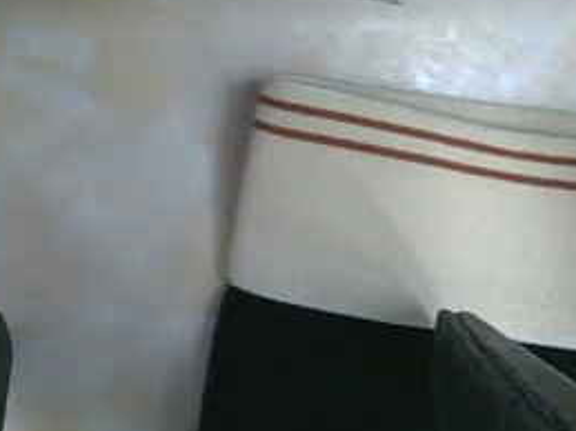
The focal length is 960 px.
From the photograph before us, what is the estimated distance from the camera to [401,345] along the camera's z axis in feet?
0.525

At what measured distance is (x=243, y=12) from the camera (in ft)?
0.513

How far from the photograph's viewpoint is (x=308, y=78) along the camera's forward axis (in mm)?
159

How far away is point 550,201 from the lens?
0.526ft

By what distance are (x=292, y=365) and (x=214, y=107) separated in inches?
1.73

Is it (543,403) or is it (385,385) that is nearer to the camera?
(543,403)

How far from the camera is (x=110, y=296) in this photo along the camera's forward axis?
0.507 feet

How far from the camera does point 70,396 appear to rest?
0.154m

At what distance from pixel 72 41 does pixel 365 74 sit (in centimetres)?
4.8

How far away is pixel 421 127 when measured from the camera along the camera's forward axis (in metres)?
0.160

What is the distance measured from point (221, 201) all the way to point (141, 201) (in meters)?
0.013

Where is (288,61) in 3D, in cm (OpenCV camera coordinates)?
(0.0, -2.5, 15.8)

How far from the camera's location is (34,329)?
15.3 cm

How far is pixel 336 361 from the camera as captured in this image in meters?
0.158

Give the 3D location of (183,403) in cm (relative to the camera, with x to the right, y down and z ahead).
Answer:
(-1.8, 3.1, 15.8)

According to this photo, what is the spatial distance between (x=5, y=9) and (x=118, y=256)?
0.043m

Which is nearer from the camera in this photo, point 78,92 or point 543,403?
point 543,403

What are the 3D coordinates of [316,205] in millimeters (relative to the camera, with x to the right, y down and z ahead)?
(4, -2, 158)

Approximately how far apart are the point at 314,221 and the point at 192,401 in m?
0.036

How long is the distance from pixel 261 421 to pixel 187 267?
2.8 centimetres
